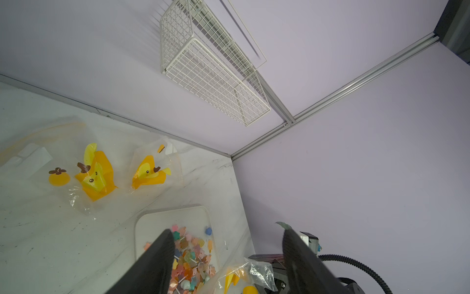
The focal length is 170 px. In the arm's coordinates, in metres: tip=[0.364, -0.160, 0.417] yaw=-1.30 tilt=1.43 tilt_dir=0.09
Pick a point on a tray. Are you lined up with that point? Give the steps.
Tray: pixel (152, 221)
Where the gripper would land if lowered straight down: below the image
Error right in the image ≈ 0.123 m
Error up in the image ≈ 0.183 m
Image right, in the arm's axes = (cos(yaw), sin(yaw)) = (cos(-1.30), sin(-1.30)) = (0.267, -0.964)
Image up, in the arm's axes = (-sin(yaw), cos(yaw)) = (0.964, 0.267)
Move = error right × image right + error up × image up = 0.123 × (0.267, -0.964) + 0.183 × (0.964, 0.267) = (0.209, -0.070) m
New position = tip + move = (0.364, -0.160) + (0.209, -0.070) = (0.573, -0.230) m
Length of the move = √(0.209² + (-0.070)²) = 0.220 m
Lined up (within 0.02 m)? 0.220 ≥ 0.02, so no
